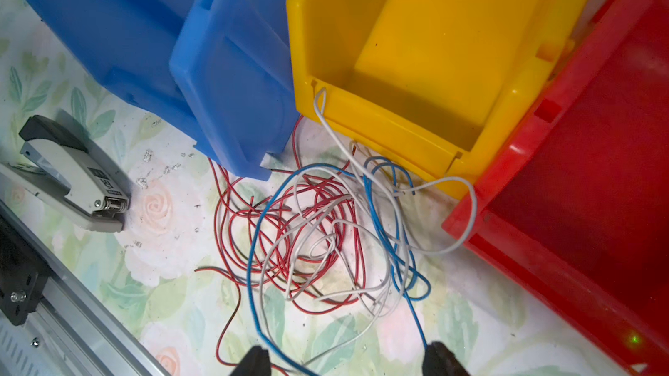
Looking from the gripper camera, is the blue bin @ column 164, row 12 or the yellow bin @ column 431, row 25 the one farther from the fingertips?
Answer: blue bin
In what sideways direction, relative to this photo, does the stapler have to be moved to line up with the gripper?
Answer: right
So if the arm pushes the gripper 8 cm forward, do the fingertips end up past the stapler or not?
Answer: no
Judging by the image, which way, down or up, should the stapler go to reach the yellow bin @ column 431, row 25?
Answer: up
